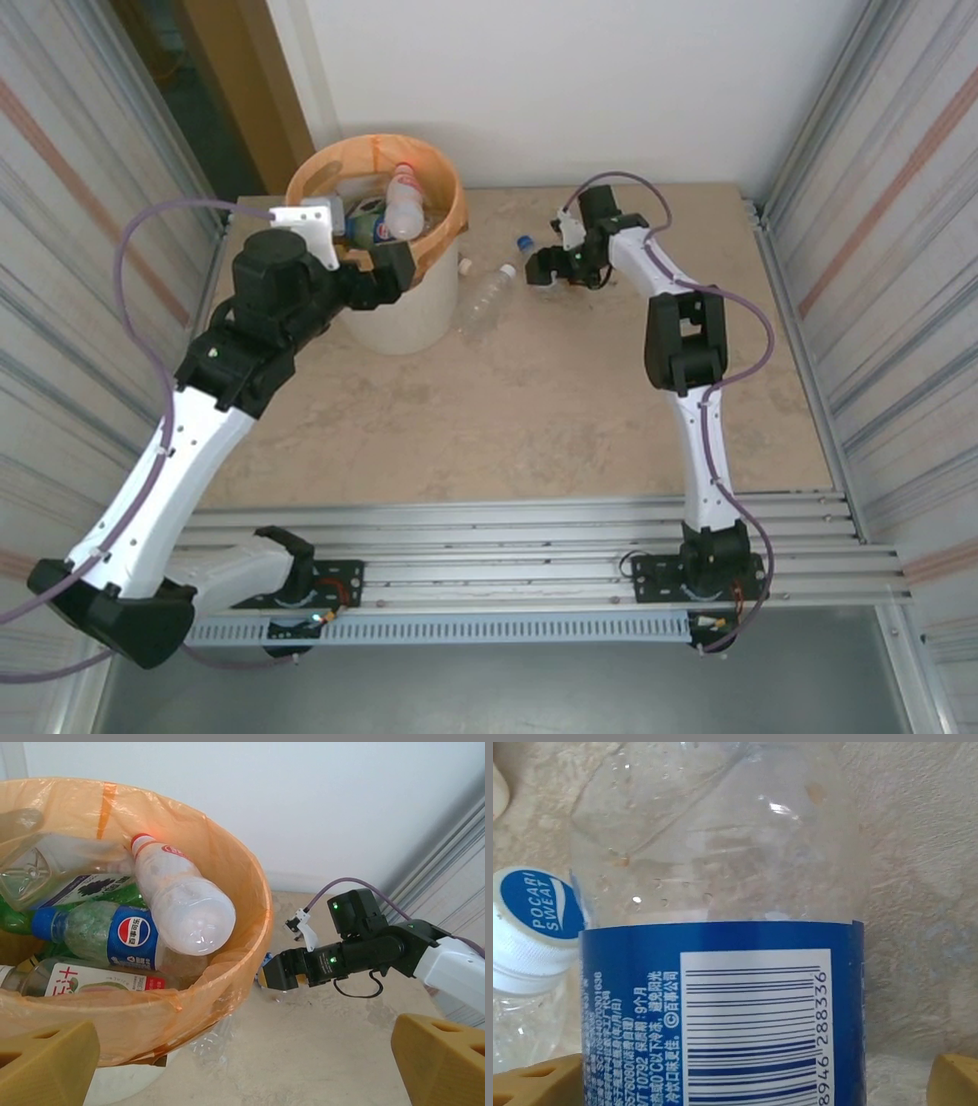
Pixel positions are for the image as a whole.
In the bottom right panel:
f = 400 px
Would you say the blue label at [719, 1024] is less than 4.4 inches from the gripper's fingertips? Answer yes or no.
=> yes
